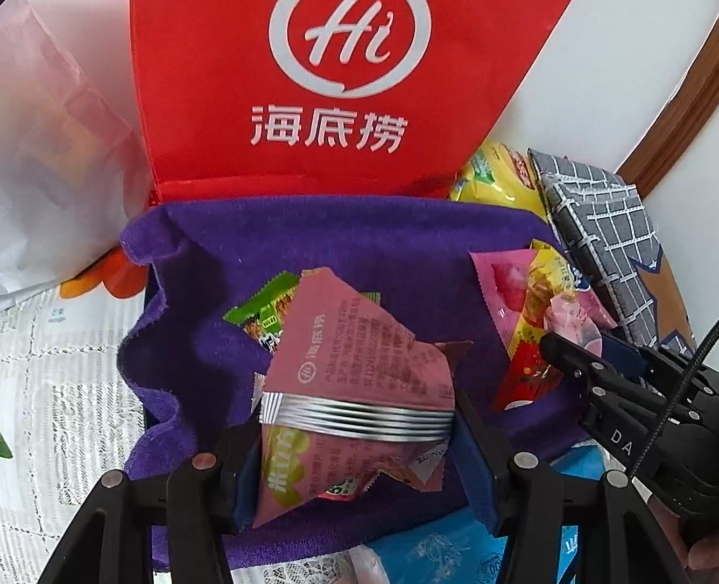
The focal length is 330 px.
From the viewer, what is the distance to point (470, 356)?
22.3cm

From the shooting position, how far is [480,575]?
96mm

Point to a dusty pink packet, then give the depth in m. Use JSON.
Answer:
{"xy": [353, 364], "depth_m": 0.085}

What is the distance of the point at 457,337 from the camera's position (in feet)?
0.749

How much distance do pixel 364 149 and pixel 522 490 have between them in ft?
0.654

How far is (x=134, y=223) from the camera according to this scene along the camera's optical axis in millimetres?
167

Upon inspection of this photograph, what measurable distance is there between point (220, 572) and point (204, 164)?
0.204m

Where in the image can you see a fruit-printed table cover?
(9,396)

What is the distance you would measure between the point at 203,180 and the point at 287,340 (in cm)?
15.5

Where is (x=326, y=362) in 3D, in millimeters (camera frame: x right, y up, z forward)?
(-9, -18, 85)

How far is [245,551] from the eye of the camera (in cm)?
10.3

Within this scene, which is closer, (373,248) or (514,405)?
(514,405)

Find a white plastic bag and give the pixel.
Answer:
[20,154]

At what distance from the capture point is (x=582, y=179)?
12.89 inches

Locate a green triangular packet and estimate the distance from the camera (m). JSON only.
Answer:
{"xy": [262, 315], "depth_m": 0.168}

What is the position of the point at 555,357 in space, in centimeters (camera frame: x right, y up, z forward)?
(11.4, -3.6, 16.6)

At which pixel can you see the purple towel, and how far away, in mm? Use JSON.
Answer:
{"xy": [240, 272], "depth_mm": 211}

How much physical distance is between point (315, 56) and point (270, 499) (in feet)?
0.620

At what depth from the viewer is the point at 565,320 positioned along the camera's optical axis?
174 mm

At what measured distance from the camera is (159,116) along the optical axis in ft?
0.460

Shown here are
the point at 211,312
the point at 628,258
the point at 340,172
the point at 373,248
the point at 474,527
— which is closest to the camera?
the point at 474,527

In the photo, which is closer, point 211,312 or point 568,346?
point 568,346
